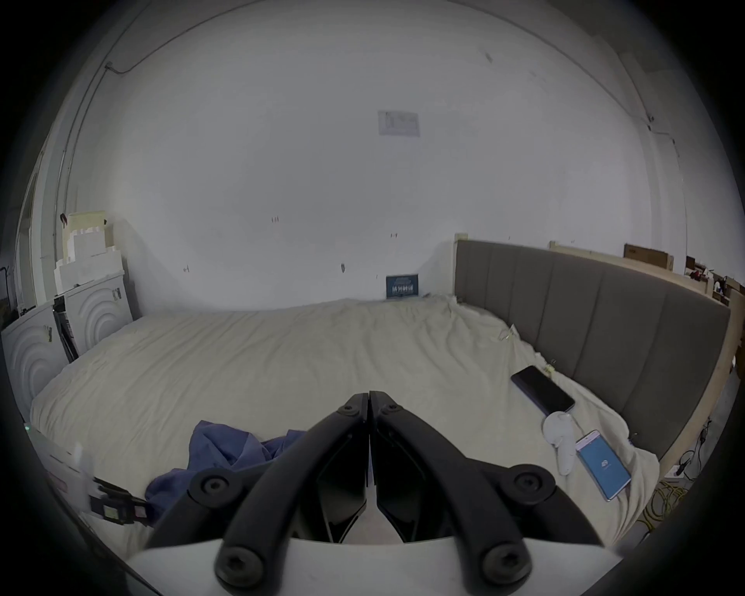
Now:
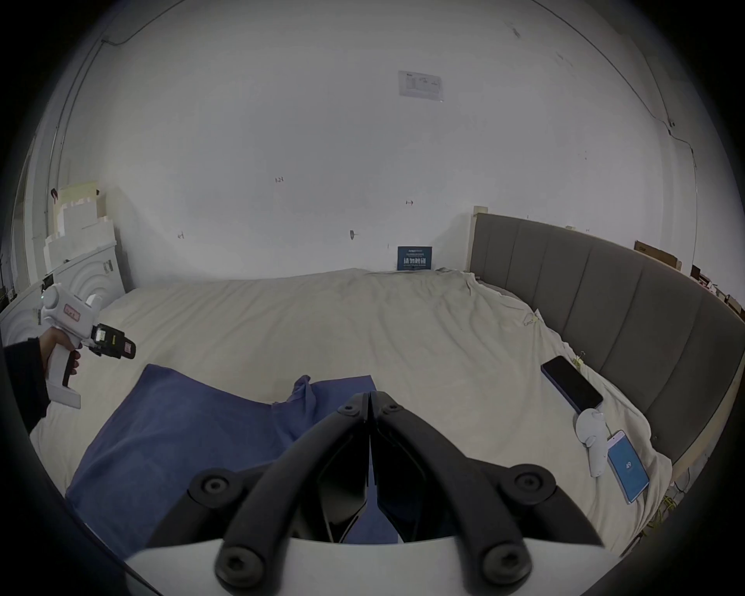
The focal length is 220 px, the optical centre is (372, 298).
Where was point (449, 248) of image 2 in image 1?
[435, 274]
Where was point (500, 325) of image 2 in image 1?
[475, 343]
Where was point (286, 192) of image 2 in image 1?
[281, 230]
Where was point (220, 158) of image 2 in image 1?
[220, 198]
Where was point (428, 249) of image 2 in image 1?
[415, 277]
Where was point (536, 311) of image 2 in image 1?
[511, 326]
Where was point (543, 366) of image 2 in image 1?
[513, 376]
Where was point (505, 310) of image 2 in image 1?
[481, 328]
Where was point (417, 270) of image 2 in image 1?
[405, 297]
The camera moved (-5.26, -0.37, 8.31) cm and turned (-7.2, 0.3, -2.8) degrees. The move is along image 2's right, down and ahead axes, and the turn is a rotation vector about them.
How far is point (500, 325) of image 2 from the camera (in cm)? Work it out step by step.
Match in image 1: (475, 343)
Lens distortion: too large to triangulate
Depth by eye ≈ 54.4 cm
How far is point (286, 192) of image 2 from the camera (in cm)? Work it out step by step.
Match in image 1: (281, 230)
Lens distortion: too large to triangulate
Depth by eye ≈ 90.0 cm
